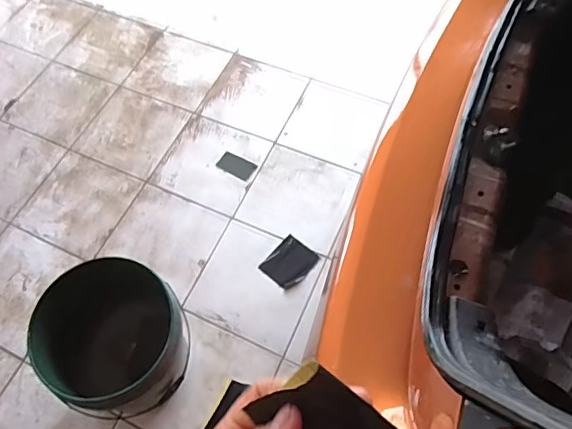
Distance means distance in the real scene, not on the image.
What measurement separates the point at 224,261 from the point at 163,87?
0.70 m

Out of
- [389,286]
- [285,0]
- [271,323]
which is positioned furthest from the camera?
[285,0]

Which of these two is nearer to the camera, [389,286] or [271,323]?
[389,286]

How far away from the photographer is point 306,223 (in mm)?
1435

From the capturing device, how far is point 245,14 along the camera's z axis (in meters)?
1.93

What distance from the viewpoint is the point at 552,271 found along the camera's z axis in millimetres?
811

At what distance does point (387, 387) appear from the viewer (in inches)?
22.61

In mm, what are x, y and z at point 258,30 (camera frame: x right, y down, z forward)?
(-108, -707, 1876)

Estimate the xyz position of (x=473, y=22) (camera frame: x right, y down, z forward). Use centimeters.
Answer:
(32.6, -33.6, 88.4)

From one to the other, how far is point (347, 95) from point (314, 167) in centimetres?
30.9

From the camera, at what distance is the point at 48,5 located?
189.6cm

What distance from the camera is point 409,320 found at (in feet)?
2.02

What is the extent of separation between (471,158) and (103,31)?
1578 millimetres

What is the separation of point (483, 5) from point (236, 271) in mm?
867

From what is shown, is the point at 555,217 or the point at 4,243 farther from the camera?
the point at 4,243

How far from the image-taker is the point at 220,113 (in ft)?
5.37

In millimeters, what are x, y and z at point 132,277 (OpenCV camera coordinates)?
(-352, 145, 1111)

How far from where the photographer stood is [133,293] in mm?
1118

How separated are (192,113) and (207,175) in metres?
0.26

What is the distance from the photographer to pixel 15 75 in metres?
1.70

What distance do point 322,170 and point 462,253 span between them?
90.2 cm

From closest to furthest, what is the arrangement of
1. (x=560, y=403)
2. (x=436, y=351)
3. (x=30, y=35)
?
(x=436, y=351) < (x=560, y=403) < (x=30, y=35)

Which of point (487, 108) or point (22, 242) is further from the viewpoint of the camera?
point (22, 242)
